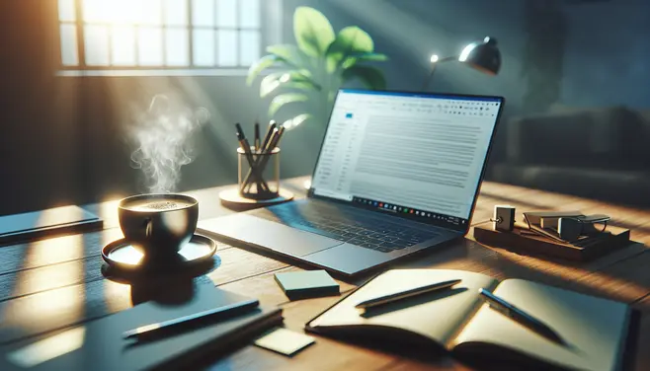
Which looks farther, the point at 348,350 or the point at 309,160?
the point at 309,160

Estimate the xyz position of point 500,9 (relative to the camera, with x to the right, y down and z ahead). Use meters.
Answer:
(0.98, -0.98, 3.30)

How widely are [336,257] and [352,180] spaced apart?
0.39m

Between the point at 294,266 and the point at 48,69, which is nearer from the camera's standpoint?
the point at 294,266

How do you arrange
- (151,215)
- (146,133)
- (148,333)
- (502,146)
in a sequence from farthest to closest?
(146,133) > (502,146) > (151,215) > (148,333)

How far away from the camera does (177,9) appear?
13.8ft

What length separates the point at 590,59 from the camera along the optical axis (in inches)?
113

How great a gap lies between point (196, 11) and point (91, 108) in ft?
3.88

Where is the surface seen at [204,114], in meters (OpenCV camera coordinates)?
(-0.82, -0.48, 4.05)

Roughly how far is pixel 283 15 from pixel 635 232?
149 inches

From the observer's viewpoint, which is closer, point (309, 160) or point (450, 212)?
point (450, 212)

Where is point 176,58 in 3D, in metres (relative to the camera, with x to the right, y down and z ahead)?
(-1.06, -0.91, 4.22)

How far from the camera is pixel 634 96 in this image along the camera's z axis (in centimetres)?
272

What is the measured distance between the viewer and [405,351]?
62 cm

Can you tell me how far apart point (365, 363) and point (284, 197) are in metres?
0.79

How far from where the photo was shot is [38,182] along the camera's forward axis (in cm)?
337

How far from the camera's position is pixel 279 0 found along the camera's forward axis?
4.51 metres

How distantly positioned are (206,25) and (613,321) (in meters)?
4.11

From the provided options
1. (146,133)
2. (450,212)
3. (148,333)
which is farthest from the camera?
(146,133)

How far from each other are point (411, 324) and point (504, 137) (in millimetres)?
2795

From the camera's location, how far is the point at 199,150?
13.2ft

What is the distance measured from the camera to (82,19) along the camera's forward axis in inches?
146

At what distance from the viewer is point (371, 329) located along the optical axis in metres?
0.64
